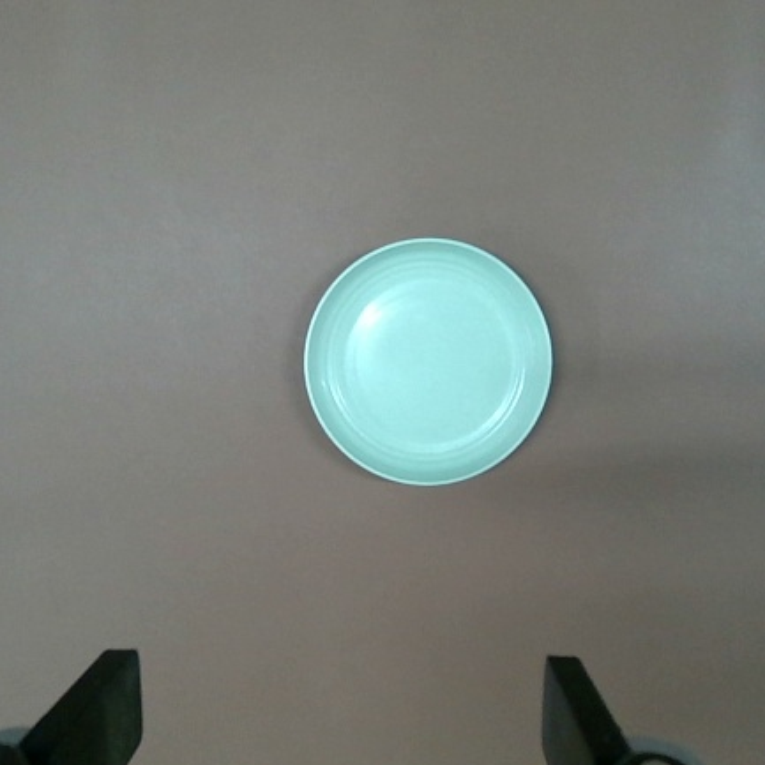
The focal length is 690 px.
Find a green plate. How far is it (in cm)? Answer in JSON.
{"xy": [426, 361], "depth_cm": 57.3}
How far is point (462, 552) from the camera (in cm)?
60.6
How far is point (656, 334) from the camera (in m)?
0.57
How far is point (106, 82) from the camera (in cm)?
54.7
